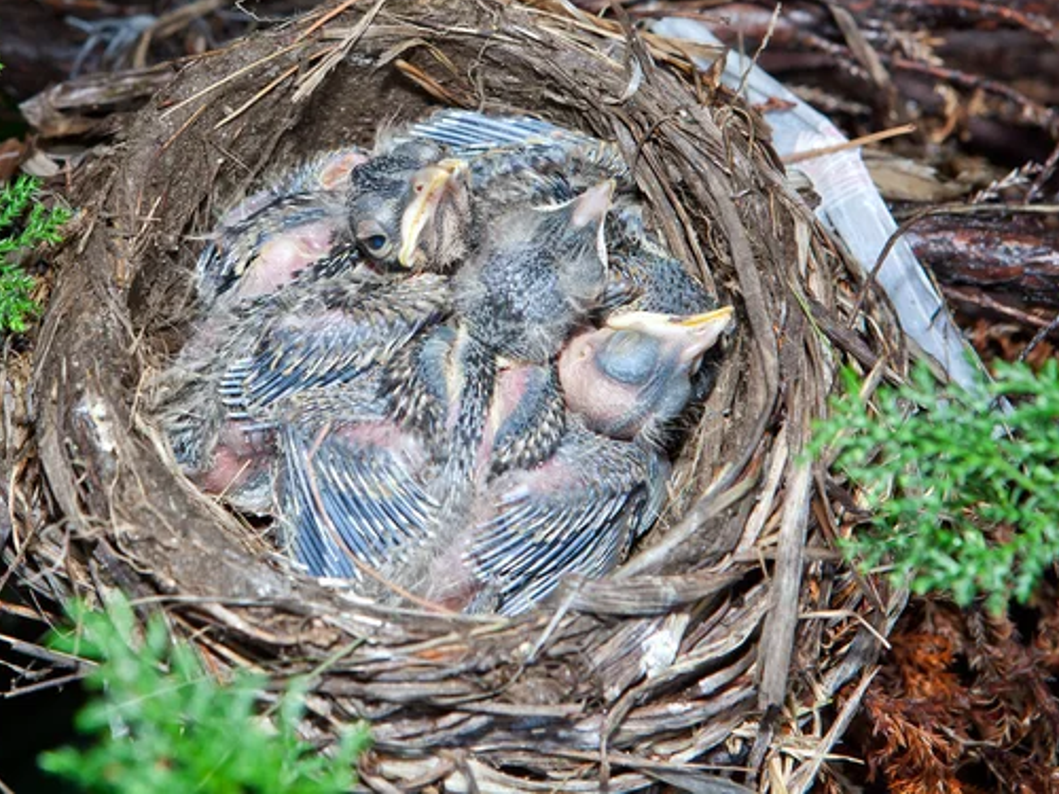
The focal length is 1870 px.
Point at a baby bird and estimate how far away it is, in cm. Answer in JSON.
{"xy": [579, 471], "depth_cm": 28.8}
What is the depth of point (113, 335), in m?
0.286
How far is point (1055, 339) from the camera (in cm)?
30.2
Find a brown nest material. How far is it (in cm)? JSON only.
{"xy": [600, 648], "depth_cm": 26.4}
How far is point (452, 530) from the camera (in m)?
0.284
